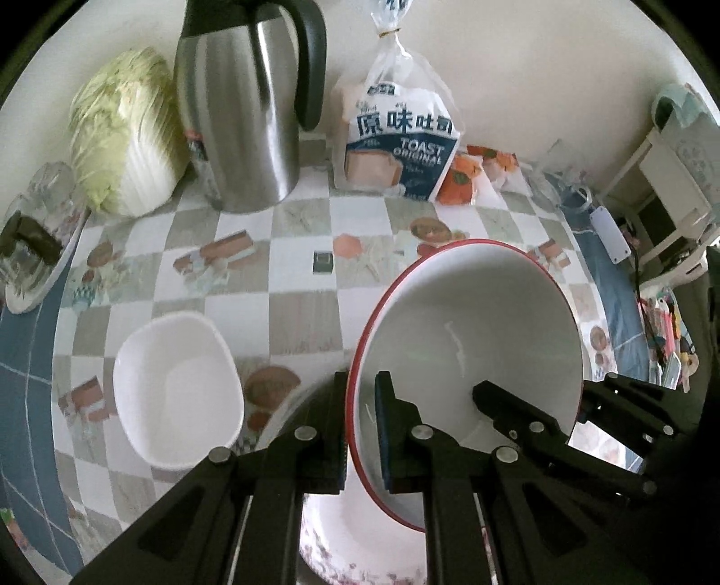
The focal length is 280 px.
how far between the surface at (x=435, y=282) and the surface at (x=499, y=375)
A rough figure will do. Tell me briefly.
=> Around 68mm, point to point.
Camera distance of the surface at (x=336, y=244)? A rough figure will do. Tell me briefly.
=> It's roughly 286mm from the lens.
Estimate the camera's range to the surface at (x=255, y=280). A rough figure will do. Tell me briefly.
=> I'd say 258mm.
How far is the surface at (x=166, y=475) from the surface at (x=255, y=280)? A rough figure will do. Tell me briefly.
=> That's roughly 215mm.
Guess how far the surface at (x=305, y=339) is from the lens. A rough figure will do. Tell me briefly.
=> The depth is 245mm.
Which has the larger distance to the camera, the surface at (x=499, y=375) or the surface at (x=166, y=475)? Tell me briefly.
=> I think the surface at (x=166, y=475).
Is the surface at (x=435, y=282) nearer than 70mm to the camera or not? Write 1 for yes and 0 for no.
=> 0
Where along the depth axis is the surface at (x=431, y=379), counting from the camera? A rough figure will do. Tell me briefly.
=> The depth is 138mm.
